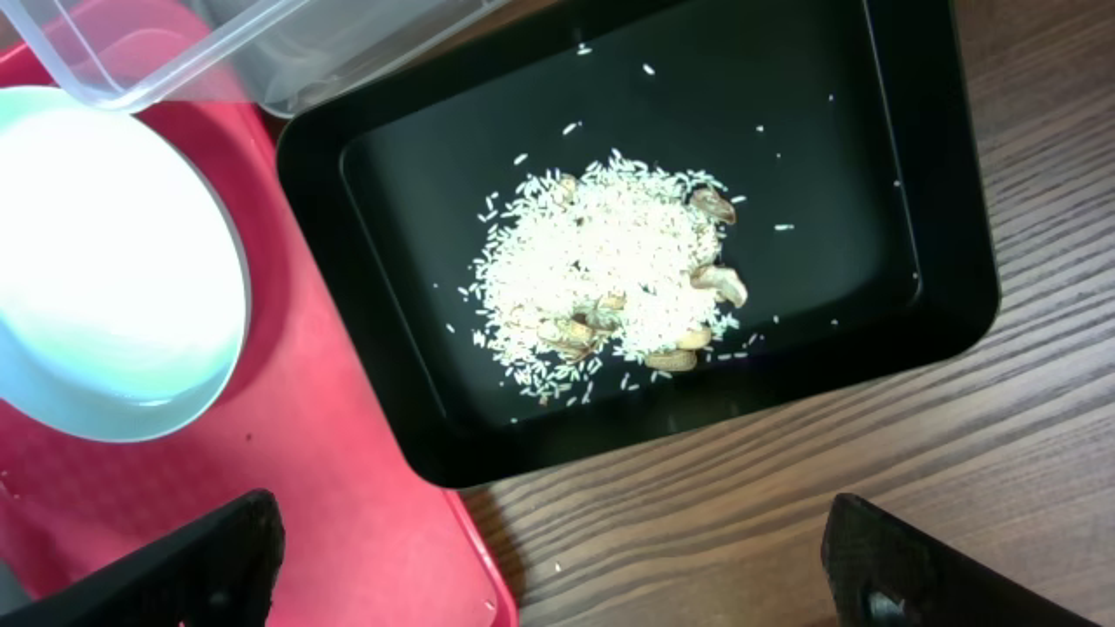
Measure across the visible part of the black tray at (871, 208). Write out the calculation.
True size ≈ 27.3 cm
Opposite edges: (332, 294), (970, 124)
Size in the image = sqrt((970 - 332)^2 + (294 - 124)^2) = 660 px
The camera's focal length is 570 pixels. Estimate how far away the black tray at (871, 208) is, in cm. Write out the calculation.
Depth = focal length * true size / size in the image = 570 * 27.3 / 660 = 23.6 cm
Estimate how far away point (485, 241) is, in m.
0.279
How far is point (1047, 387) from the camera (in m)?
0.272
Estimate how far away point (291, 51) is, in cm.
21.0
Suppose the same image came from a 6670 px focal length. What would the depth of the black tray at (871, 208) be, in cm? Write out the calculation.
Depth = focal length * true size / size in the image = 6670 * 27.3 / 660 = 275.9 cm
